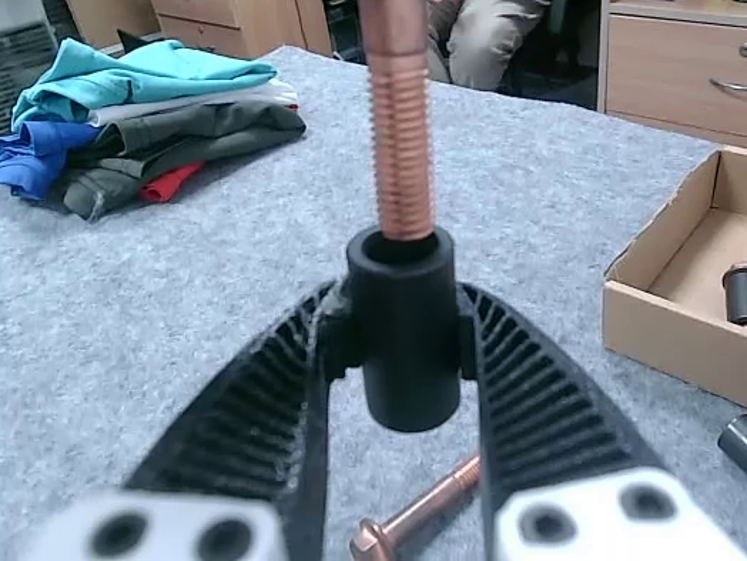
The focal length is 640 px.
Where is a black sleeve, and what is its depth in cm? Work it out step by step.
Position in the image: (407, 369)
Opposite edges: (352, 332), (459, 327)
Apparent size = sqrt((459 - 352)^2 + (332 - 327)^2) = 107 px
Actual size: about 2.0 cm
Depth = focal length * actual size / apparent size = 640 * 2.0 / 107 = 12.0 cm
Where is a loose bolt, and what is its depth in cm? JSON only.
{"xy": [416, 516], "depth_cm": 24.1}
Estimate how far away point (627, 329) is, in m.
0.298
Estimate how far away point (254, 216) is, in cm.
45.6
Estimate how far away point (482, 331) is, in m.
0.116
